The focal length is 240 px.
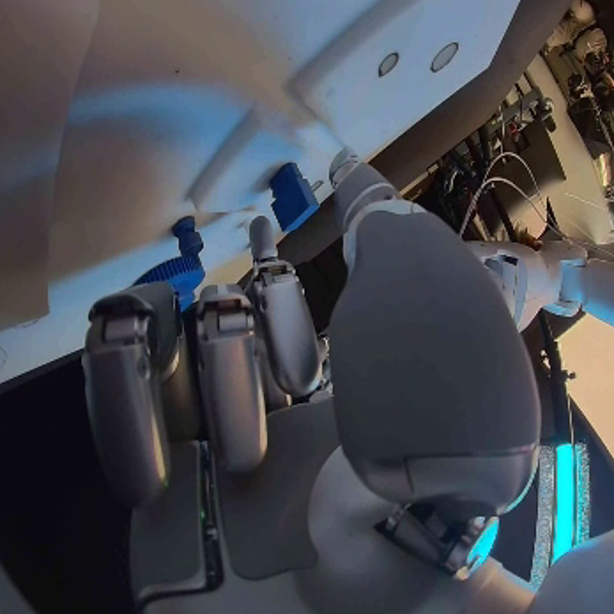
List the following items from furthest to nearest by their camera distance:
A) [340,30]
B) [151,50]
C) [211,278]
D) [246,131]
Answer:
[211,278] > [246,131] > [340,30] > [151,50]

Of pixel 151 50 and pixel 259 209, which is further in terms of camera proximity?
pixel 259 209

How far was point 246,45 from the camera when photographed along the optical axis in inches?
2.16

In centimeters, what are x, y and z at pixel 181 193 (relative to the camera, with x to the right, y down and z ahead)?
(-6.2, -4.2, 10.2)

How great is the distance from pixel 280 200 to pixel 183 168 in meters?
0.056

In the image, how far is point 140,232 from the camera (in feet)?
0.343

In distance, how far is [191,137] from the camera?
7.6 cm

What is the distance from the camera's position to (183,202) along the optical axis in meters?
0.109

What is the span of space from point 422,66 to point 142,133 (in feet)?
0.457

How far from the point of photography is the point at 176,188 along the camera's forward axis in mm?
96

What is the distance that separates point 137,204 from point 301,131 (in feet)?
0.279

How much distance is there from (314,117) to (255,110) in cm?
3.7

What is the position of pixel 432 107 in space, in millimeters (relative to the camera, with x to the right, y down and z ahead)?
(112, -142, 163)

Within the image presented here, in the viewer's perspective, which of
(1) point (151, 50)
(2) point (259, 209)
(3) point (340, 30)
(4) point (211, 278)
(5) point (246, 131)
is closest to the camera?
(1) point (151, 50)

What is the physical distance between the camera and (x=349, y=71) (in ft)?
0.257

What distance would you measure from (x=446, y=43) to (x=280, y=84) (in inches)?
3.84

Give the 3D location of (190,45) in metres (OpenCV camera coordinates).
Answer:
(-0.035, -0.056, 0.045)

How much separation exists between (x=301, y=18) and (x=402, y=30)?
4.7cm

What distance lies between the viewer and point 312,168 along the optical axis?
14.7 cm

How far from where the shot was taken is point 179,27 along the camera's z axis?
39 mm

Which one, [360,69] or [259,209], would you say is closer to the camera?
[360,69]

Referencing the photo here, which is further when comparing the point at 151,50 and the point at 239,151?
the point at 239,151

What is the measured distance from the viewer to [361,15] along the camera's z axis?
0.198 ft
